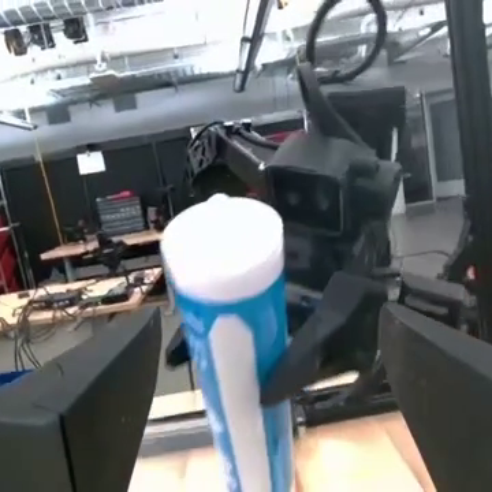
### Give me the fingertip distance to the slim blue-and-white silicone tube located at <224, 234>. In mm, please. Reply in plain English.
Distance from the claw tips to the slim blue-and-white silicone tube located at <224, 234> is estimated at 66 millimetres.

